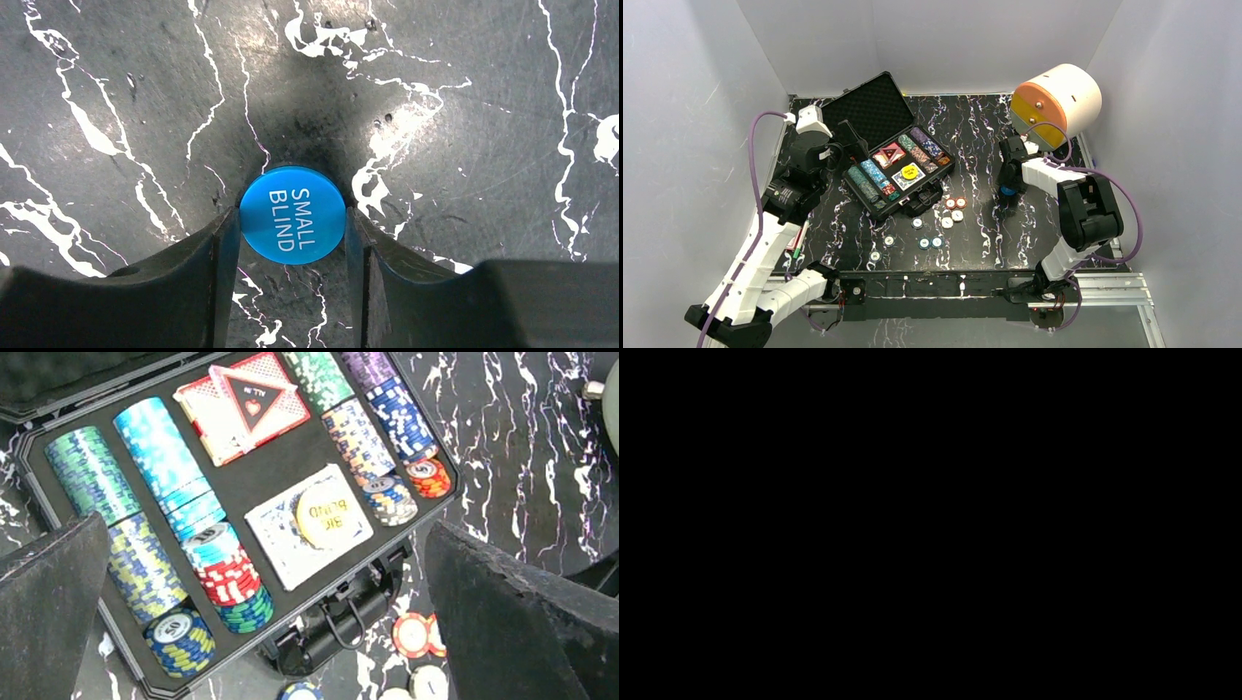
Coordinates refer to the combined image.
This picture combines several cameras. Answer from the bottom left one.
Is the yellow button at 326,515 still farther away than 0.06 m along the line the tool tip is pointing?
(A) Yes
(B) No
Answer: (A)
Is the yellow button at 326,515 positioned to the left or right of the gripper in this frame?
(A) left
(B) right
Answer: (B)
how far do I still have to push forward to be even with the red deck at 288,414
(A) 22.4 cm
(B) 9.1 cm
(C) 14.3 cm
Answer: (A)
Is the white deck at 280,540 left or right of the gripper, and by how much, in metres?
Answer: 0.010 m to the right
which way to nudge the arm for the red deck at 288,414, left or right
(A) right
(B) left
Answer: (A)
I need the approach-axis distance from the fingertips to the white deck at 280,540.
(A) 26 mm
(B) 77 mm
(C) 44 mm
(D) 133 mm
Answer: (D)
